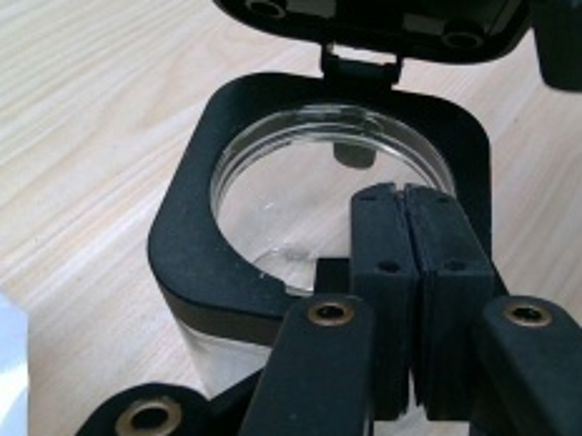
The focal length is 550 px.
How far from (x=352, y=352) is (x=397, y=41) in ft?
0.244

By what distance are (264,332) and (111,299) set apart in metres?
0.125

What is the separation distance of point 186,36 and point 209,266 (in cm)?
23.3

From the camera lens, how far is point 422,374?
0.272ft

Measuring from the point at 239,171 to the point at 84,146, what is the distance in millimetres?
147

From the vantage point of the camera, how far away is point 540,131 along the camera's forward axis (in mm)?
256

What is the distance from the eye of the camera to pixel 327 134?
5.46 inches

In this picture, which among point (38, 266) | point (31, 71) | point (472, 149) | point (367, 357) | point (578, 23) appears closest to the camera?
point (367, 357)

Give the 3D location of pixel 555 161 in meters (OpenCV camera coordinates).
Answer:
(0.125, -0.027, 0.244)

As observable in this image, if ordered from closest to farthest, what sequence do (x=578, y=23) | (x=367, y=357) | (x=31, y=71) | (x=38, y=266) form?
1. (x=367, y=357)
2. (x=578, y=23)
3. (x=38, y=266)
4. (x=31, y=71)

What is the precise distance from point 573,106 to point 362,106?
0.609 ft

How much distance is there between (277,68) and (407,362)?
22.9cm

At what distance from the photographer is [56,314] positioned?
0.667ft

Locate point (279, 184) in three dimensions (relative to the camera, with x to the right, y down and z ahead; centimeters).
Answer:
(-0.2, -0.8, 13.4)

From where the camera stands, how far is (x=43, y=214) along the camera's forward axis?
9.11 inches

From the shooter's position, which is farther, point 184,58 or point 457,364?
point 184,58

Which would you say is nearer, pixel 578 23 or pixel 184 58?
pixel 578 23

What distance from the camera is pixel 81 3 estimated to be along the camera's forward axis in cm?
32.3

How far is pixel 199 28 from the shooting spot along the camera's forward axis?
30.8 cm

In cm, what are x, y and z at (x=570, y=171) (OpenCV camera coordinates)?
(13.0, -2.2, 24.0)

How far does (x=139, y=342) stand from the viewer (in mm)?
196

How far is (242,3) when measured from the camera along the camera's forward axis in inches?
5.00

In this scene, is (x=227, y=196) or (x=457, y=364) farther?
(x=227, y=196)
